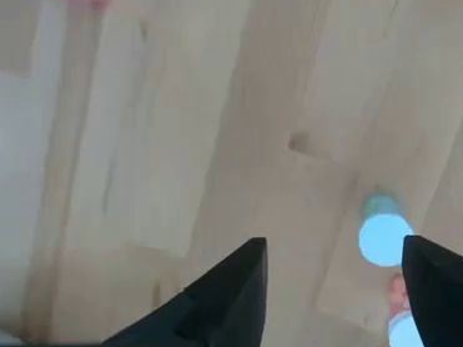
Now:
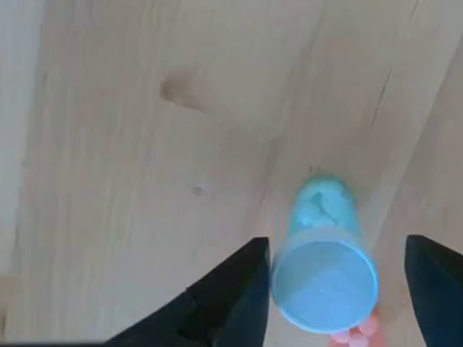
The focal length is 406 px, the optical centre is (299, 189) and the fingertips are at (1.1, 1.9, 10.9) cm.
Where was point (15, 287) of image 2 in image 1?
[188, 265]
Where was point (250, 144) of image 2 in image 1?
[340, 174]
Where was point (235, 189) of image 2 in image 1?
[328, 202]
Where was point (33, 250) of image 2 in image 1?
[202, 241]
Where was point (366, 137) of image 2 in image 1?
[411, 168]
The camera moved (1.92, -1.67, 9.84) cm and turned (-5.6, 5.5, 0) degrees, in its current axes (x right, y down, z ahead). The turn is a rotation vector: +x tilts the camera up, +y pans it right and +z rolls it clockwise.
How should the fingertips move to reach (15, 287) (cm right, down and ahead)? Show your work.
In image 1: (188, 265)
Lens distortion: small
Corrected for the turn = (188, 265) rotated by (5.6, -5.5, 0) degrees = (147, 226)
Parallax in x = 147 − 15 = 132 px
Pixels from centre = 147 − 299 = -152 px
Depth = (focal length × move right − pixels from centre × move ahead) ÷ parallax = (406 × 1.92 − (-152) × 9.84) ÷ 132 = (779.52 − (-1495.68)) ÷ 132 = 2275.2 ÷ 132 = 17.2 cm
Right of the camera ≈ -12.2 cm
Down from the camera ≈ 4.3 cm
From the fingertips = (right, down, depth) − fingertips = (-12.2, 4.3, 17.2) − (1.1, 1.9, 10.9) = (-13.3, 2.4, 6.3) cm
Is that point where the fingertips would close? no
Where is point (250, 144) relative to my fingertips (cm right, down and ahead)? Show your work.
In image 1: (340, 174)
Lens distortion: small
Corrected for the turn = (340, 174) rotated by (5.6, -5.5, 0) degrees = (301, 134)
Parallax in x = 301 − 250 = 51 px
Pixels from centre = 301 − 299 = 2 px
Depth = (focal length × move right − pixels from centre × move ahead) ÷ parallax = (406 × 1.92 − 2 × 9.84) ÷ 51 = (779.52 − 19.68) ÷ 51 = 759.84 ÷ 51 = 14.9 cm
Right of the camera = (x − centre x) × depth ÷ focal length = (250 − 299) × 14.9 ÷ 406 = -1.8 cm
Down from the camera = (y − centre y) × depth ÷ focal length = (144 − 189) × 14.9 ÷ 406 = -1.7 cm
From the fingertips = (right, down, depth) − fingertips = (-1.8, -1.7, 14.9) − (1.1, 1.9, 10.9) = (-2.9, -3.6, 4.0) cm
Is that point where the fingertips would close? no
